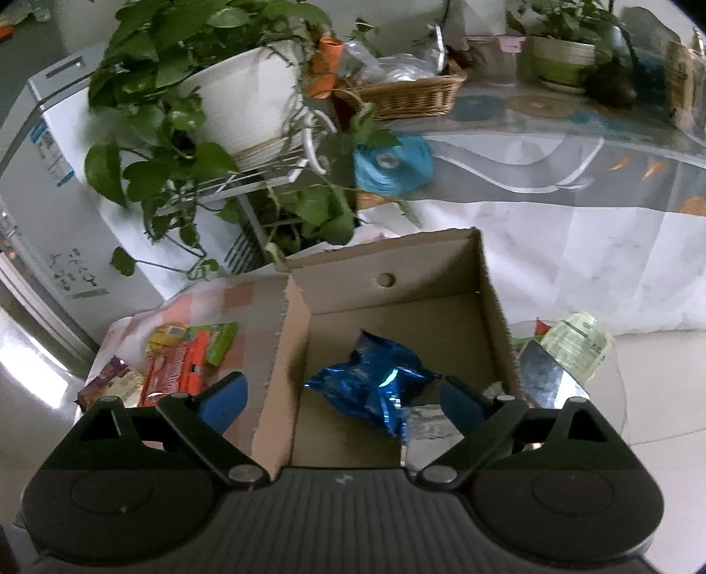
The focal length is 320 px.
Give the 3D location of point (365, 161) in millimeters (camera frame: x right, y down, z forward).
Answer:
(30, -185, 402)

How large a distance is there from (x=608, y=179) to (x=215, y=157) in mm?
492

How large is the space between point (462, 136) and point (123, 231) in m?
0.497

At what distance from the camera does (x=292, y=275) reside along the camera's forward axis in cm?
33.4

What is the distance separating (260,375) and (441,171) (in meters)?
0.333

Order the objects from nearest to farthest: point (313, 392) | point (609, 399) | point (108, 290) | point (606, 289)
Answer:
point (313, 392) → point (609, 399) → point (606, 289) → point (108, 290)

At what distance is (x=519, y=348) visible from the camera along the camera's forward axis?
456 millimetres

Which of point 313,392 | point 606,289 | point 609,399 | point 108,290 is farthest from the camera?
point 108,290

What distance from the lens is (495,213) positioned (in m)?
0.412

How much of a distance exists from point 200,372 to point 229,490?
12.44 inches

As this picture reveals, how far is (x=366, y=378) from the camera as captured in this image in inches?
9.54

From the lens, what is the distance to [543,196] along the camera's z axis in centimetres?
36.5

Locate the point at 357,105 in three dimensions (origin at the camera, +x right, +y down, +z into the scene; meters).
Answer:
(0.020, -0.274, 0.396)

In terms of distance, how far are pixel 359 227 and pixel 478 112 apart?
249 mm

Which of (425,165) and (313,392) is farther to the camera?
(425,165)

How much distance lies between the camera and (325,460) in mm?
259

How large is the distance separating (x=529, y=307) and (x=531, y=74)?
0.460 meters

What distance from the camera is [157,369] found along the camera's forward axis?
1.158 feet

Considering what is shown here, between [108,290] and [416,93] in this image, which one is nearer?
[416,93]

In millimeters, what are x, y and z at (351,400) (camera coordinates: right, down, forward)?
(7, 76, 248)

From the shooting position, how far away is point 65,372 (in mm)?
949

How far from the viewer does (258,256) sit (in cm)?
77.8

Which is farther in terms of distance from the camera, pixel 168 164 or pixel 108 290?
pixel 108 290
